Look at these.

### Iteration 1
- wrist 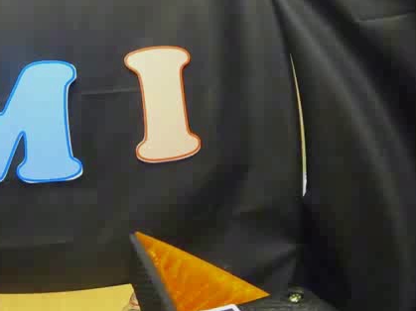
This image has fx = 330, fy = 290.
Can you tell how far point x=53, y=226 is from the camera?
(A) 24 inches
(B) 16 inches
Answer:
A
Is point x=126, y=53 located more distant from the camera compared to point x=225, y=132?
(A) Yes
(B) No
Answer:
B
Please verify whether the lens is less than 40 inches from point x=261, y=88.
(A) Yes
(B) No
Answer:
A

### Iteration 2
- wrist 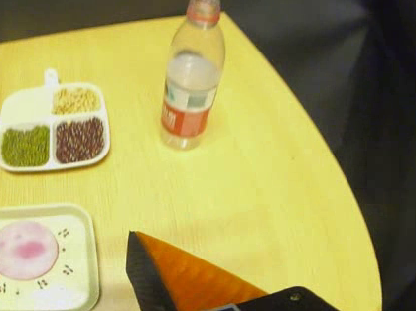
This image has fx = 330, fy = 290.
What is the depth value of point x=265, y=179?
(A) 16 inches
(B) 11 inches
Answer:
A
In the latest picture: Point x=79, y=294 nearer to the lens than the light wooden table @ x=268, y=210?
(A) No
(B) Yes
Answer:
B
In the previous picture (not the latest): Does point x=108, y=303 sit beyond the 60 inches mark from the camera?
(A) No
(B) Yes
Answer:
A
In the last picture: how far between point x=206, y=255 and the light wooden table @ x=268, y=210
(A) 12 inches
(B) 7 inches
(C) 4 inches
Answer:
C
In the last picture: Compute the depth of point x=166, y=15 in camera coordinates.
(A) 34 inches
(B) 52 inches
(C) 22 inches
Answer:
C
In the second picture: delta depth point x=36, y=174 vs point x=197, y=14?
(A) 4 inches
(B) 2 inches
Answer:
A
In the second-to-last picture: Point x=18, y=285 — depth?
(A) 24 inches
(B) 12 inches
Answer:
A
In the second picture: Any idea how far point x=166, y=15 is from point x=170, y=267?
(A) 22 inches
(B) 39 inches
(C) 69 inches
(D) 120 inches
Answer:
A
